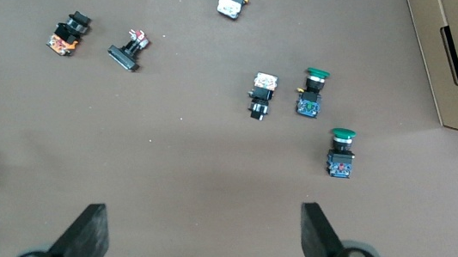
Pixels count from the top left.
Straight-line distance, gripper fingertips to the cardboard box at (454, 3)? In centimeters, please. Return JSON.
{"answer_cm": 45.0}
